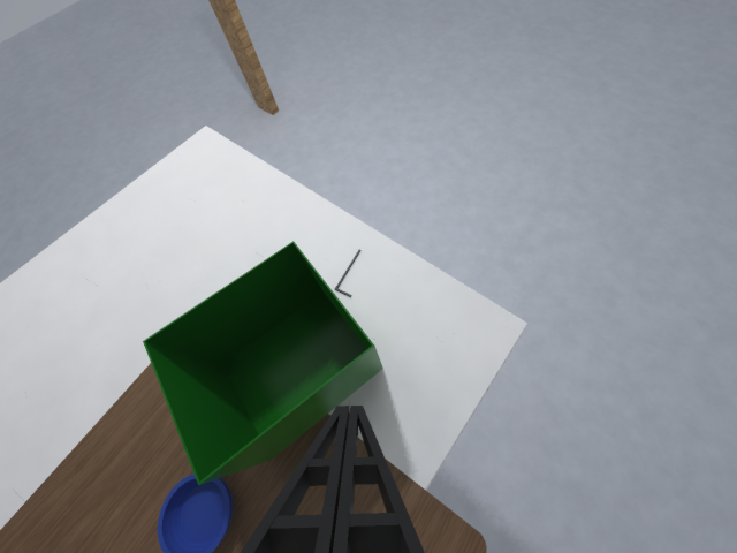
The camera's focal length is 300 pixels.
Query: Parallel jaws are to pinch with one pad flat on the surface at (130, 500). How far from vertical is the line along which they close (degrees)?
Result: 0°.
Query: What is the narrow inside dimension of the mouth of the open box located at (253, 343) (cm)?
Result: 13 centimeters.
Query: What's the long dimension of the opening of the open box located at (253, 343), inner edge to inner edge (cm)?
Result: 16 centimeters.
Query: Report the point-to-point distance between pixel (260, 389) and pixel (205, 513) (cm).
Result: 13 centimeters.
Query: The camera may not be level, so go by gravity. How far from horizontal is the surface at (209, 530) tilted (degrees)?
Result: 1°.
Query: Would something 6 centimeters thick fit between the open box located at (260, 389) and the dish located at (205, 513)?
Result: Nope.
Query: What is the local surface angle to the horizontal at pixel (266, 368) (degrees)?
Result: 0°.
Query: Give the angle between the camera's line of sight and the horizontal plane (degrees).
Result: 64°.
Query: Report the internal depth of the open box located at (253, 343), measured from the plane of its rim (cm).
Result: 13 centimeters.
